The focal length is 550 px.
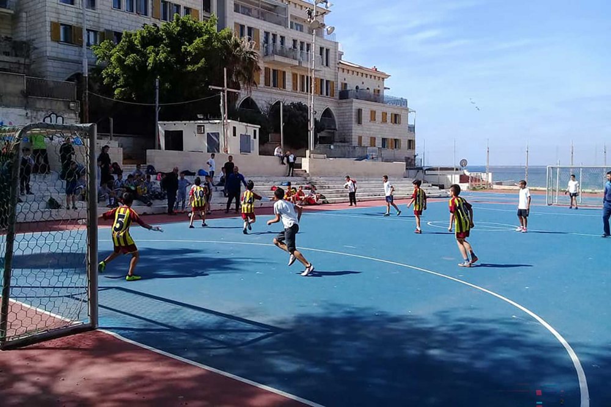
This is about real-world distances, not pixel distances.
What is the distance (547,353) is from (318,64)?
181ft

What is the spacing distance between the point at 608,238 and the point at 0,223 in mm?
16492

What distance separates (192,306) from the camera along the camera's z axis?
321 inches

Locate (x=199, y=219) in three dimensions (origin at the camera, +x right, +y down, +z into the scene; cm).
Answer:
(-421, 66, 2166)

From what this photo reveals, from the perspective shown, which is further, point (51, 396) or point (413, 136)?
point (413, 136)

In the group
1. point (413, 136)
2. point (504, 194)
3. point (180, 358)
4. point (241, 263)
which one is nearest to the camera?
point (180, 358)

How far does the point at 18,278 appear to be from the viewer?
10.1 m

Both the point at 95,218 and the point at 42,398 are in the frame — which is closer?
the point at 42,398

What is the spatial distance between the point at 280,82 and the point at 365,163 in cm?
1567

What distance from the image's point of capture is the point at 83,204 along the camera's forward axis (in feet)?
68.2

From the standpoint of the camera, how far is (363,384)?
17.5ft

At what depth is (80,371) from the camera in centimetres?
560

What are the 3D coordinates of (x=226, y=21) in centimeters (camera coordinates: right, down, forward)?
(-711, -1649, 4938)

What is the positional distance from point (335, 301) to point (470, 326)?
216 cm

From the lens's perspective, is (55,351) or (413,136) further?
(413,136)

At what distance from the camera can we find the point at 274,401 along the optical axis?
493 centimetres

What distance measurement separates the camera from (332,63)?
200 feet

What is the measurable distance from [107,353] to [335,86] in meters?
57.8

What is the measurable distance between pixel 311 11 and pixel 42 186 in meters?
24.8

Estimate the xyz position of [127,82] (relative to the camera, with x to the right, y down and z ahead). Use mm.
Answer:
(-12302, -8356, 37656)

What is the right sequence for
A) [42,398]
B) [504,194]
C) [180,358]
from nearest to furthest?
1. [42,398]
2. [180,358]
3. [504,194]

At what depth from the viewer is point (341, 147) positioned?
57000 mm

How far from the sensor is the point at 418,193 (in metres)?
17.8
